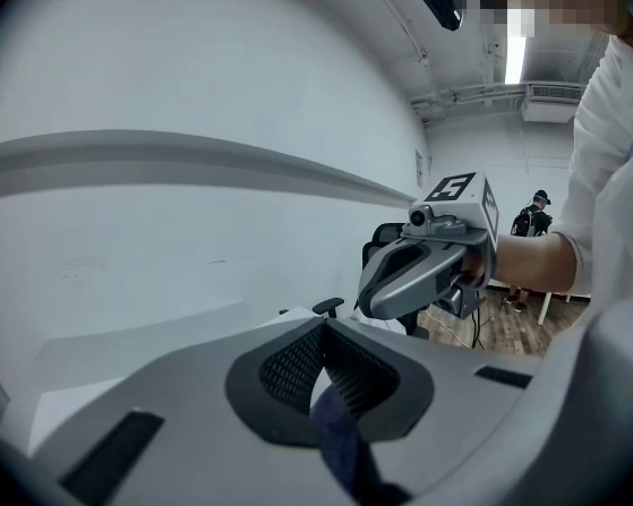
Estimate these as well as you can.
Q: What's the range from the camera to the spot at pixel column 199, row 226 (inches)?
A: Somewhere near 25.0 inches.
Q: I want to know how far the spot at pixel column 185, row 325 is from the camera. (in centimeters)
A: Maybe 58.6 centimeters.
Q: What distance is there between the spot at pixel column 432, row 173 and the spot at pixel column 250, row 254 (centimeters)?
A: I get 308.1 centimeters.
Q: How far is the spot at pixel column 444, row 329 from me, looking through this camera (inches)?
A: Maybe 60.4 inches.
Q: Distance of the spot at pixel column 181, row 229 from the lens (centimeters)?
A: Approximately 58.9 centimeters.
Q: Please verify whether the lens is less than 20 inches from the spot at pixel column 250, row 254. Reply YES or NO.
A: NO
